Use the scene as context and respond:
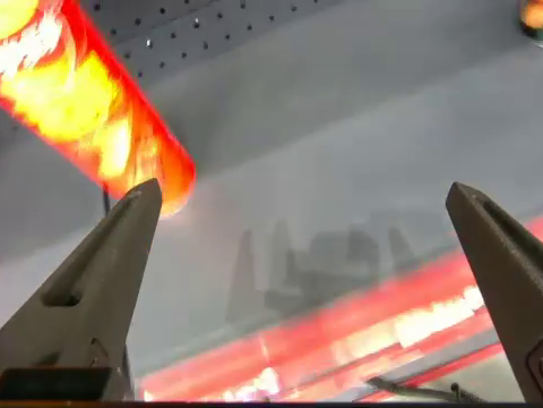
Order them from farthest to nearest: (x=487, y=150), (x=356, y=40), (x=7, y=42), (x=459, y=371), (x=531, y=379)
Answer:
(x=356, y=40) → (x=487, y=150) → (x=459, y=371) → (x=7, y=42) → (x=531, y=379)

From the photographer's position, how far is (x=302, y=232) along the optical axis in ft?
0.90

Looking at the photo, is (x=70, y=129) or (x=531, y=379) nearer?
(x=531, y=379)

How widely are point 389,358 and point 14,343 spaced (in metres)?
0.22

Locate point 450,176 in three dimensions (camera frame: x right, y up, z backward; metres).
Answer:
(0.132, 0.020, -0.271)

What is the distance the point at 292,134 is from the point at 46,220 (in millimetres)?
238

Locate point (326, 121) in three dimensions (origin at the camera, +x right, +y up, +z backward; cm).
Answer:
(4.8, 7.1, -32.5)

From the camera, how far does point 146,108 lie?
262mm

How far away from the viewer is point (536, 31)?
1.007 feet

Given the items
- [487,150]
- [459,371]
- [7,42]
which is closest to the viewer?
[7,42]

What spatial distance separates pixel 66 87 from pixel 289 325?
19.4cm

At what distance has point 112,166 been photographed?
260 millimetres

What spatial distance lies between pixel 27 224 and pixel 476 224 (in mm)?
376

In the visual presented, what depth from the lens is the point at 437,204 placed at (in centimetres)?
26.1

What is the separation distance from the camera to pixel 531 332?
85mm

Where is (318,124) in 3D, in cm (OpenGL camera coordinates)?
(4.2, 6.9, -32.5)

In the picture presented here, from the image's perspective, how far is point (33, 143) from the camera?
40.5cm

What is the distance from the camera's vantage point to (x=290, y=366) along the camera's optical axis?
248mm

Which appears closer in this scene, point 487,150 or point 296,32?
point 487,150

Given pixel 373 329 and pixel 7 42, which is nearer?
pixel 7 42

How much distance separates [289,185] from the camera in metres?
0.30

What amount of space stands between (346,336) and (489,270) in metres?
0.16

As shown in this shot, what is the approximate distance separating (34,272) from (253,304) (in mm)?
201
